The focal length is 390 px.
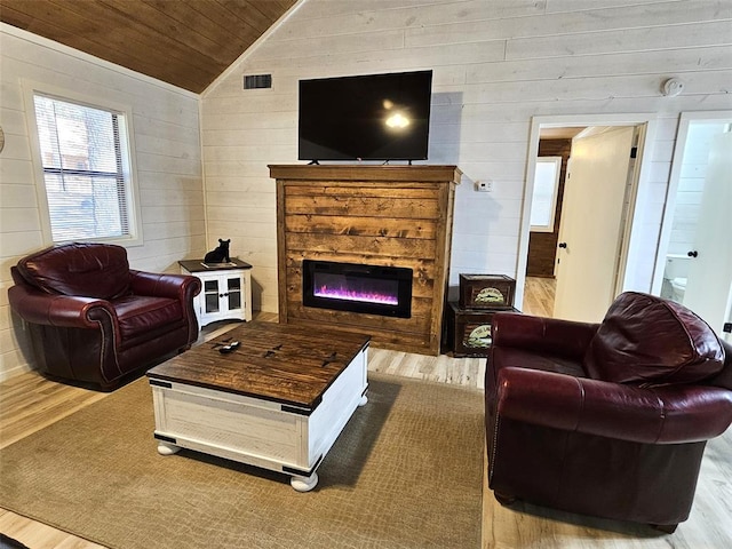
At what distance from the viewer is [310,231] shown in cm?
364

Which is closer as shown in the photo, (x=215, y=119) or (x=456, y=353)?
(x=456, y=353)

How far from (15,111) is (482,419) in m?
3.78

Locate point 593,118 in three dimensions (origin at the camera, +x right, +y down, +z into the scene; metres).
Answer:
(1.90, -1.31, 3.26)

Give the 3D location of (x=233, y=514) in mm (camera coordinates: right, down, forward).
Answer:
(-566, 1026, 1667)

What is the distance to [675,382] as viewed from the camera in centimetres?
153

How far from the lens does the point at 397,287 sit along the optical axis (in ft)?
11.5

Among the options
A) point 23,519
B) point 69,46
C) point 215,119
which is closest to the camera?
point 23,519

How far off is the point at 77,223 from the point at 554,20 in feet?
14.2

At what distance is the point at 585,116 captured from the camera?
3271mm

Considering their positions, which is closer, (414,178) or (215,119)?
(414,178)

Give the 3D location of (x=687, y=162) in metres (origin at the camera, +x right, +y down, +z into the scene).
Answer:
(3.36, -1.16, 4.07)

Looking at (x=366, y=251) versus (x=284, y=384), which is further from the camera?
(x=366, y=251)

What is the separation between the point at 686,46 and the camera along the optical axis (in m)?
3.01

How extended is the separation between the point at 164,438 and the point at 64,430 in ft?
2.24

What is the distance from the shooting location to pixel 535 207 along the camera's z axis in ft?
24.1

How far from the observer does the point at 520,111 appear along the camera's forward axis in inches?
135

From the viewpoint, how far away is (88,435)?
2.16 m

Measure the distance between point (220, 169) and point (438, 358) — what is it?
10.4ft

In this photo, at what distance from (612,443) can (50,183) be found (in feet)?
13.0

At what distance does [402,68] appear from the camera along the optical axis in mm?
3648

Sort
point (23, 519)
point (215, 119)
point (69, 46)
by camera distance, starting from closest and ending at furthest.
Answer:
point (23, 519), point (69, 46), point (215, 119)

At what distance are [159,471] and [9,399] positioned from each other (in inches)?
56.4
